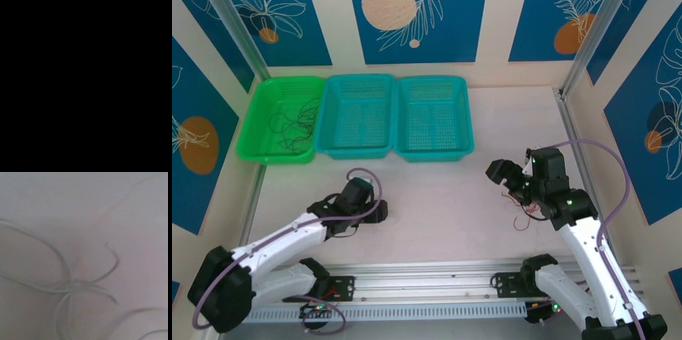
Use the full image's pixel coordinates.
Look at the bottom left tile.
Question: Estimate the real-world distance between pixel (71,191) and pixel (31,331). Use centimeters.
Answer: Best guess: 8.8 cm.

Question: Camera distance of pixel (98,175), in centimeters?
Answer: 16.4 cm from the camera.

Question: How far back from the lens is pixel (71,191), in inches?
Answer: 6.2 in or so.

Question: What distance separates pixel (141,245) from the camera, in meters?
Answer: Roughly 0.162 m.

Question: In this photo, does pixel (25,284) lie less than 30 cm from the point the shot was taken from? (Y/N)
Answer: Y

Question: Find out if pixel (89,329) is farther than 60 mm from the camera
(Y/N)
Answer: Y

